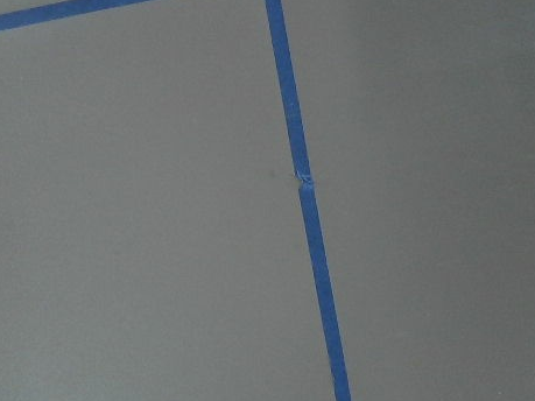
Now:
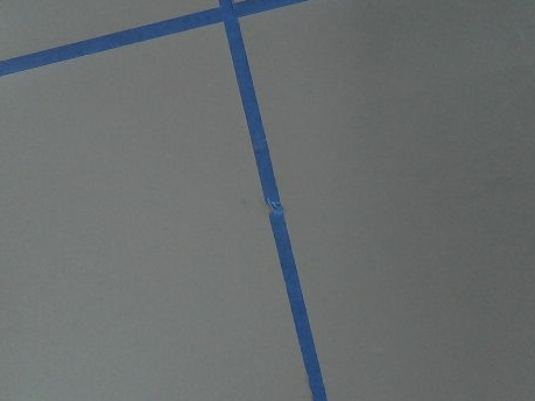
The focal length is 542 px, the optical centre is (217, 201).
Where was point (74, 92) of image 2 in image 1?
[96, 48]
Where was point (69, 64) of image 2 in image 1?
[93, 17]
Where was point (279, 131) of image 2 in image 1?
[314, 99]
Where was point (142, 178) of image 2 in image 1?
[166, 144]
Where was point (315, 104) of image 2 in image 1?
[354, 72]
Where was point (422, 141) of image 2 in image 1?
[465, 118]
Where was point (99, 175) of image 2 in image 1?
[120, 138]
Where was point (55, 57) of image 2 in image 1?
[78, 9]
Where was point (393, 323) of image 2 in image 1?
[422, 308]
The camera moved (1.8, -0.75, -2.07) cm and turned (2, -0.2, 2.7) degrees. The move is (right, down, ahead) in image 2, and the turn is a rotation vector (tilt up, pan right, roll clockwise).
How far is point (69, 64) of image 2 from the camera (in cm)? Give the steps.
Match in image 1: (93, 17)
Lens distortion: small
With the camera's turn undone = (93, 17) rotated by (-2, 0.2, -2.7) degrees = (88, 44)
Parallax in y = 44 − 64 = -20 px
Pixels from centre = 44 − 201 = -157 px
Depth = (focal length × move down − pixels from centre × move ahead) ÷ parallax = (542 × (-0.75) − (-157) × (-2.07)) ÷ (-20) = (-406.5 − 324.99) ÷ (-20) = -731.49 ÷ (-20) = 36.6 cm
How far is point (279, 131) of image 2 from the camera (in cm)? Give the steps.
Match in image 1: (314, 99)
Lens distortion: small
With the camera's turn undone = (314, 99) rotated by (-2, 0.2, -2.7) degrees = (311, 114)
Parallax in x = 311 − 279 = 32 px
Pixels from centre = 311 − 217 = 94 px
Depth = (focal length × move right − pixels from centre × move ahead) ÷ parallax = (542 × 1.8 − 94 × (-2.07)) ÷ 32 = (975.6 − (-194.58)) ÷ 32 = 1170.18 ÷ 32 = 36.6 cm
